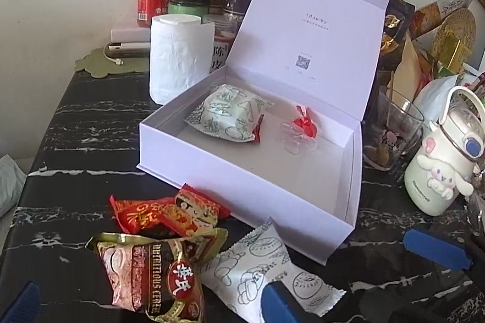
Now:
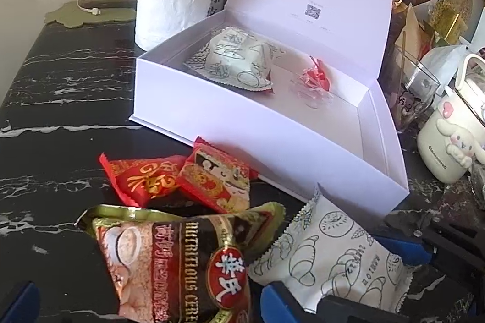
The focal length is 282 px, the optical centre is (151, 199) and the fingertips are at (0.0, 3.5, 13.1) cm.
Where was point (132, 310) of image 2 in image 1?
[120, 300]
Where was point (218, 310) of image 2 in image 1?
[174, 301]
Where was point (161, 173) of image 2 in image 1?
[150, 211]
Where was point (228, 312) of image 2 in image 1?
[182, 302]
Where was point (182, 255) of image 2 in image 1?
[150, 265]
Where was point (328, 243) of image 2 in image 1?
[250, 258]
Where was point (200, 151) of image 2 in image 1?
[180, 196]
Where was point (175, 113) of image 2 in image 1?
[169, 164]
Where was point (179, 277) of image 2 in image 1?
[149, 279]
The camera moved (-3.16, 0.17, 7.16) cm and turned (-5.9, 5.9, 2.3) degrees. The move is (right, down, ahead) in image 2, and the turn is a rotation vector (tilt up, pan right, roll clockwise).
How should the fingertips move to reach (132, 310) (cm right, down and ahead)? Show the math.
Same point in image 1: (120, 300)
Lens distortion: small
Corrected for the turn = (120, 300) rotated by (5.9, -5.9, -2.3) degrees = (95, 271)
Parallax in y = 271 - 310 = -39 px
Pixels from centre = 271 - 199 = 72 px
Depth = (focal length · move down - pixels from centre · move ahead) / parallax = (282 · 0.17 - 72 · 7.16) / (-39) = (47.94 - 515.52) / (-39) = -467.58 / (-39) = 12.0 cm
Right of the camera ≈ -0.9 cm
Down from the camera ≈ 5.0 cm
Offset = (right, down, depth) - fingertips = (-0.9, 5.0, 12.0) - (0.0, 3.5, 13.1) = (-0.9, 1.5, -1.1) cm
Would closing now pinch that exact spot? maybe
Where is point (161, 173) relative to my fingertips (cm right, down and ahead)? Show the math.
Same point in image 1: (150, 211)
Lens distortion: small
Corrected for the turn = (150, 211) rotated by (5.9, -5.9, -2.3) degrees = (121, 183)
Parallax in x = 121 - 161 = -40 px
Pixels from centre = 121 - 151 = -30 px
Depth = (focal length · move right - pixels from centre · move ahead) / parallax = (282 · (-3.16) - (-30) · 7.16) / (-40) = (-891.12 - (-214.8)) / (-40) = -676.32 / (-40) = 16.9 cm
Right of the camera = (x - centre x) · depth / focal length = (161 - 151) · 16.9 / 282 = 0.6 cm
Down from the camera = (y - centre y) · depth / focal length = (173 - 199) · 16.9 / 282 = -1.6 cm
Offset = (right, down, depth) - fingertips = (0.6, -1.6, 16.9) - (0.0, 3.5, 13.1) = (0.6, -5.1, 3.8) cm
Would closing now pinch that exact spot? no
